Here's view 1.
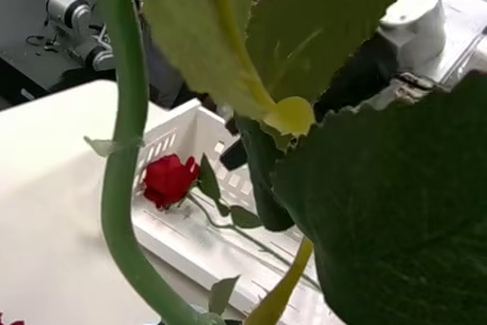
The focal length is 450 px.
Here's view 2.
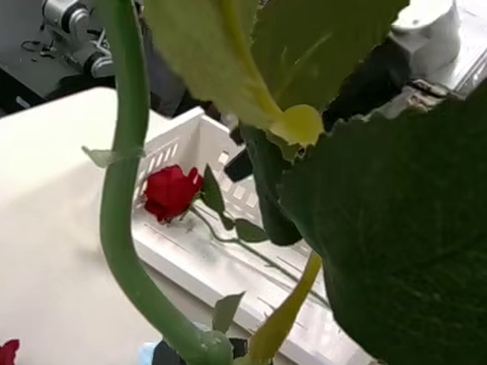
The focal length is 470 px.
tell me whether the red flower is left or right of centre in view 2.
Left
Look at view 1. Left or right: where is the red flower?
Left
